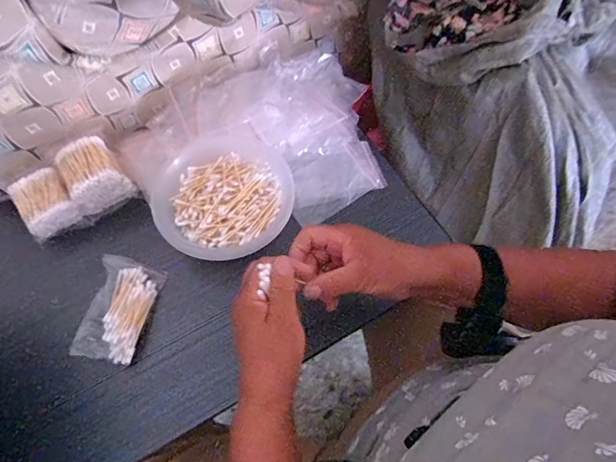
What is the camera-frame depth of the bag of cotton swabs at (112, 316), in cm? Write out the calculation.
Opposite edges: (130, 258), (93, 359)
Physical size across the line of sight ≈ 12.6 cm
Size in the image = √((130 − 93)² + (359 − 258)²) = 108 px
Focal length ≈ 420 px
Depth = focal length × physical size ÷ size in the image = 420 × 12.6 ÷ 108 = 49.0 cm
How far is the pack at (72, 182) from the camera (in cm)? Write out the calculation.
Opposite edges: (21, 218), (117, 159)
Physical size across the line of sight ≈ 14.6 cm
Size in the image = √((117 − 21)² + (218 − 159)²) = 113 px
Depth = focal length × physical size ÷ size in the image = 420 × 14.6 ÷ 113 = 54.3 cm
